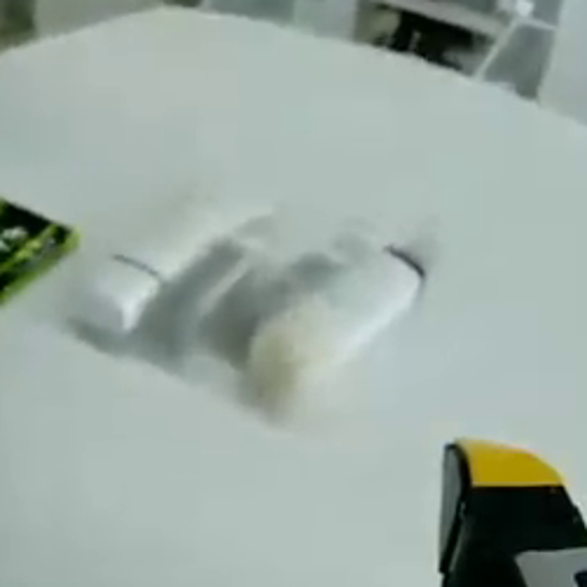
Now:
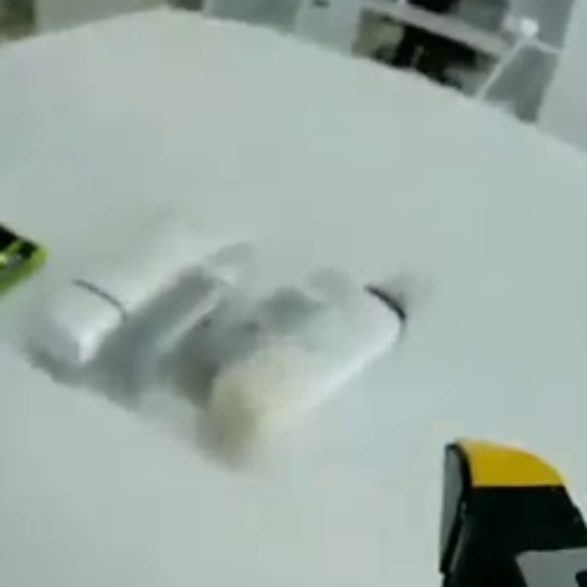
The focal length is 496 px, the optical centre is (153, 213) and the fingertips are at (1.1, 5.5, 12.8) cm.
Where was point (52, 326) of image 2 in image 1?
[94, 297]
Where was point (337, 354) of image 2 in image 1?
[362, 309]
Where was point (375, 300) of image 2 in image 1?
[395, 260]
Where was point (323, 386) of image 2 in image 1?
[351, 340]
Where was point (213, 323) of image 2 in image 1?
[246, 286]
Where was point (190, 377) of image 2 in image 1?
[228, 339]
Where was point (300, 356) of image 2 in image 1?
[327, 312]
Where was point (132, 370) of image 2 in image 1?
[174, 334]
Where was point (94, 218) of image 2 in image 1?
[121, 203]
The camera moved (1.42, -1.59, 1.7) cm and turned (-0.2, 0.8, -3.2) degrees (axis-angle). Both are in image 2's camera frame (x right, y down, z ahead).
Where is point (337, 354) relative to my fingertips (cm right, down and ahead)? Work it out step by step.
Same point in image 1: (362, 309)
Lens distortion: too large to triangulate
Estimated depth ≈ 24.2 cm
Right of the camera ≈ 9.7 cm
Down from the camera ≈ 7.4 cm
From the fingertips = (right, down, depth) − fingertips = (9.7, 7.4, 24.2) − (1.1, 5.5, 12.8) = (8.6, 1.9, 11.4) cm
Is that point where the fingertips would close? no
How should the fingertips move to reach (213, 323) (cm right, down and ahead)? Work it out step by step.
Same point in image 1: (246, 286)
Lens distortion: small
With the camera's turn undone = (246, 286) rotated by (0.2, -0.8, 3.2) degrees = (235, 289)
Parallax in y = 289 − 323 = -34 px
Pixels from centre = 289 − 213 = 76 px
Depth = (focal length × move down − pixels from centre × move ahead) / parallax = (496 × (-1.59) − 76 × 1.7) / (-34) = (-788.64 − 129.2) / (-34) = -917.84 / (-34) = 27.0 cm
Right of the camera ≈ 3.4 cm
Down from the camera ≈ 6.1 cm
From the fingertips = (right, down, depth) − fingertips = (3.4, 6.1, 27.0) − (1.1, 5.5, 12.8) = (2.3, 0.6, 14.2) cm
Is that point where the fingertips would close? no
